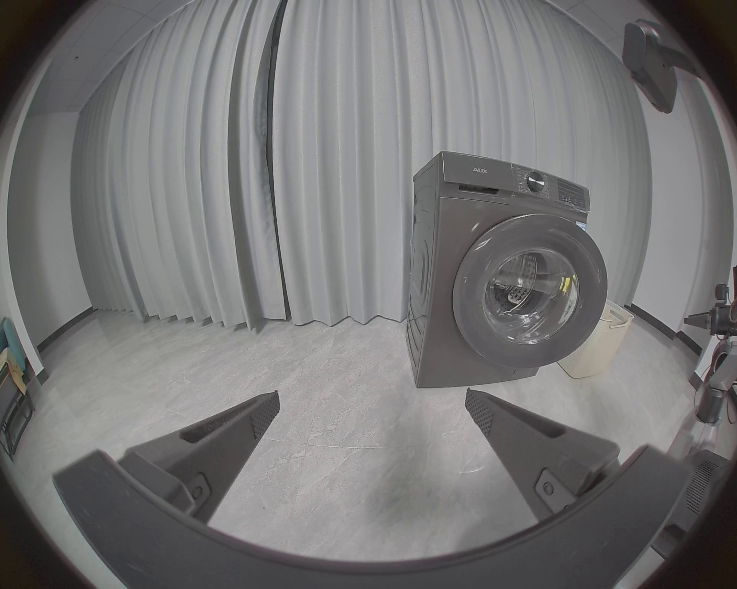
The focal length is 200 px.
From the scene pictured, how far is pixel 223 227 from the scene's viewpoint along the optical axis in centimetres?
85.4

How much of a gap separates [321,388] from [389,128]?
4.133 ft

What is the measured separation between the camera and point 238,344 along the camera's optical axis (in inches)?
40.58

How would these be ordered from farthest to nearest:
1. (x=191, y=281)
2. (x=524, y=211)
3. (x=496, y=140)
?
(x=191, y=281), (x=496, y=140), (x=524, y=211)

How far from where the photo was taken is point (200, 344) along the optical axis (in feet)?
3.29

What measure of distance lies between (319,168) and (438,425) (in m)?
1.22

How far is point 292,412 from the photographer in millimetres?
660

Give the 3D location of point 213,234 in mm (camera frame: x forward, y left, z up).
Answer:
(853, 799, 310)

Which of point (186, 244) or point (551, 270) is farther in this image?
point (186, 244)

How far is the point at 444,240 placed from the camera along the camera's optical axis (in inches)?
20.47

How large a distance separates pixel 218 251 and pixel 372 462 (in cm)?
116.9

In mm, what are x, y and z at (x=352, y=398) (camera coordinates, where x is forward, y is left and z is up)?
(733, 61, -415)

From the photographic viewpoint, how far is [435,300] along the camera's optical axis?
0.59 meters

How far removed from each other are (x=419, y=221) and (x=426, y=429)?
30.00 inches

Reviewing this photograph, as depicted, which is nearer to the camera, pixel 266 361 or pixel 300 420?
pixel 300 420

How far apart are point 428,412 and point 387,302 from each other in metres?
0.69

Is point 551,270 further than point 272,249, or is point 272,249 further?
point 272,249

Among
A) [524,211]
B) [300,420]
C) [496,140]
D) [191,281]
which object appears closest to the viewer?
[524,211]

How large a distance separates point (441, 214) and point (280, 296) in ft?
3.31

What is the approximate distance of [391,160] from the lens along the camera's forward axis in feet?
2.88

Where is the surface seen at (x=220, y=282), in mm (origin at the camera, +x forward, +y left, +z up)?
(959, 818, 67)

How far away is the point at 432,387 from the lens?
0.74 m

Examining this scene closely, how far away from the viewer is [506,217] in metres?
0.48
